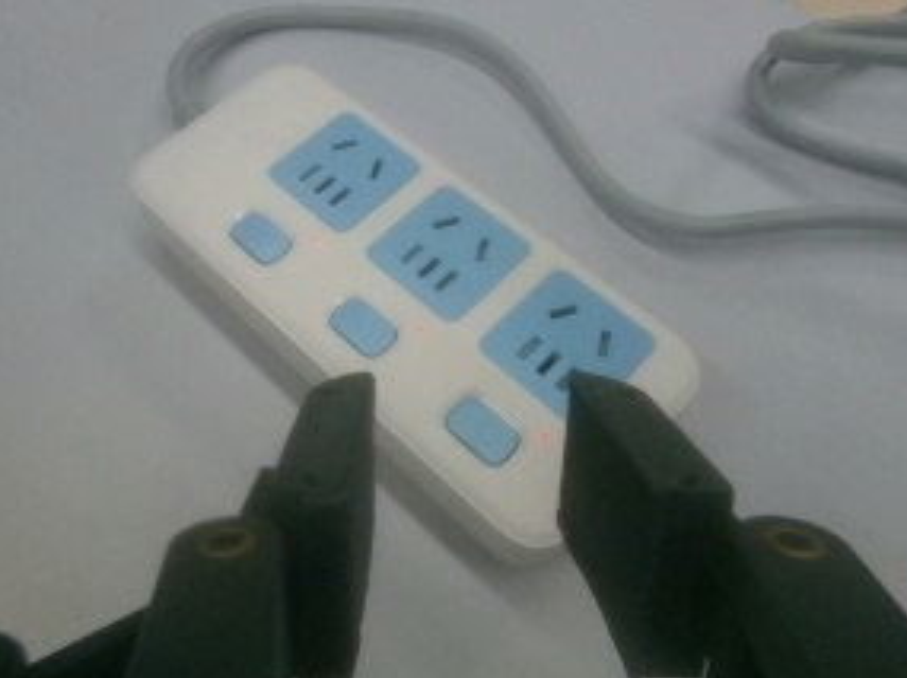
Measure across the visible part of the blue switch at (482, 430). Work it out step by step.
Real size: about 1.8 cm
Endpoints: (455, 406), (510, 454)
Apparent size = sqrt((510 - 455)^2 + (454 - 406)^2) = 73 px
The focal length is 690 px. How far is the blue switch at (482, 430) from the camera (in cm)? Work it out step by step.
Depth = focal length * real size / apparent size = 690 * 1.8 / 73 = 17.0 cm
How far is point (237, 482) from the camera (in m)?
0.195
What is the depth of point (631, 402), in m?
0.093
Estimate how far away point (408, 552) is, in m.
0.187
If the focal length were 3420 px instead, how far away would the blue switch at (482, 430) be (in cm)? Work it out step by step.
Depth = focal length * real size / apparent size = 3420 * 1.8 / 73 = 84.3 cm
